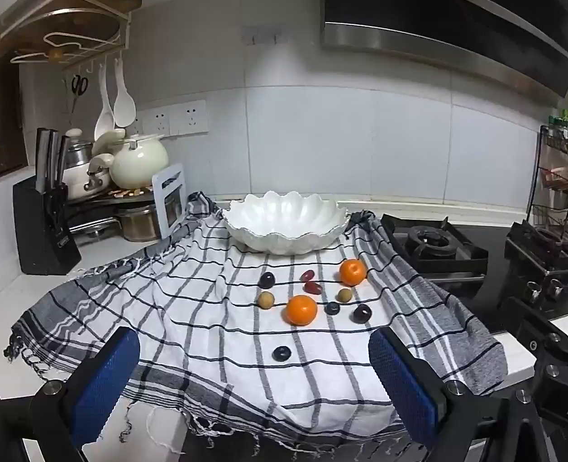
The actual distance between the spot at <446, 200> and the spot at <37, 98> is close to 133 cm.
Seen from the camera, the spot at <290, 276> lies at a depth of 50 cm.
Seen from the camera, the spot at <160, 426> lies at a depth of 22 cm.
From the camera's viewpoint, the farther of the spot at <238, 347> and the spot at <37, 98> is the spot at <37, 98>.
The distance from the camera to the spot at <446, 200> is 77 cm.
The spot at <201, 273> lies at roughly 51 cm from the camera.
